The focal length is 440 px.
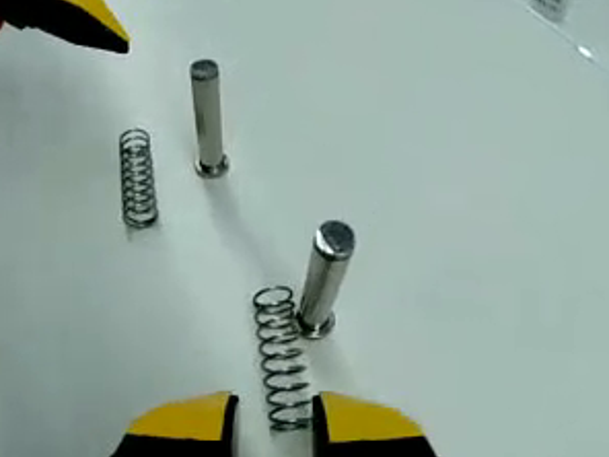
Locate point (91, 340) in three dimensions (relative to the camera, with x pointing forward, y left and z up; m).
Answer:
(0.149, 0.081, -0.045)

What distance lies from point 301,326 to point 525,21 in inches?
15.08

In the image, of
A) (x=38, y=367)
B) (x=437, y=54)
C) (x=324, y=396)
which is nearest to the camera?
(x=324, y=396)

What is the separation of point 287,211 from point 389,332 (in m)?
0.071

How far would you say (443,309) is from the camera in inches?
6.77

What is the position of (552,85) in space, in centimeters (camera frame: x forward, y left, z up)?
(28.8, -19.7, 10.7)

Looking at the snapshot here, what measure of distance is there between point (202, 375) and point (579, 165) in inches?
9.68

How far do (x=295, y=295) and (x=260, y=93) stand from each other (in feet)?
0.422

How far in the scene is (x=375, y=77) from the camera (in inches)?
10.36

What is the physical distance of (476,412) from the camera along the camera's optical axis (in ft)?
0.481

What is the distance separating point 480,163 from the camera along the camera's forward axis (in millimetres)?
226

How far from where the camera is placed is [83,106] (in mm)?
226

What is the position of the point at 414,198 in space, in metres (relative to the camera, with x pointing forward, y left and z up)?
(0.205, -0.053, 0.014)

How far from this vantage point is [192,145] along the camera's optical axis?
0.214 m

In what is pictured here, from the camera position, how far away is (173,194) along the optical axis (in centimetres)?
19.4

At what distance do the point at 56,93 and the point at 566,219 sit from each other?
1.023ft

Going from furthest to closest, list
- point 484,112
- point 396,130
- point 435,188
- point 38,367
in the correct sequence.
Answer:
point 484,112, point 396,130, point 435,188, point 38,367

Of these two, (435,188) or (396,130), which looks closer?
(435,188)

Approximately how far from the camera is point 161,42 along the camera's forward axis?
10.66 inches

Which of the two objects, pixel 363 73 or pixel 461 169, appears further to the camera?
pixel 363 73

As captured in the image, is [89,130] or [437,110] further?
[437,110]

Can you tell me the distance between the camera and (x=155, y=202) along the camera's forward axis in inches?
7.21
